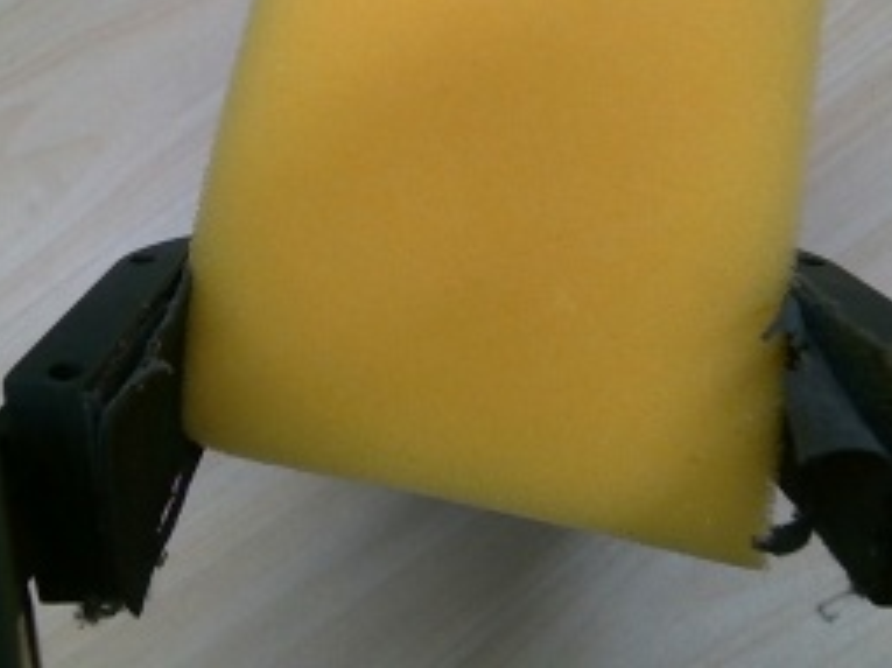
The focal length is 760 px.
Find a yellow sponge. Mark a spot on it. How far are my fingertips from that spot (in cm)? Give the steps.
Where the fingertips would meet: pixel (467, 299), depth ≈ 11.4 cm
Yellow sponge: pixel (491, 257), depth ≈ 8.3 cm
Ahead = object depth − fingertip depth = 8.3 − 11.4 = -3.1 cm
Right of the fingertips ≈ 0.0 cm
Down from the fingertips ≈ -0.7 cm
Total distance = √(ahead² + right² + down²) = √((-3.1)² + 0.0² + (-0.7)²) = 3.2 cm
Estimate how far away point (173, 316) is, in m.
0.083
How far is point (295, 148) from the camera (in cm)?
8.7
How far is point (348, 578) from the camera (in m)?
0.164
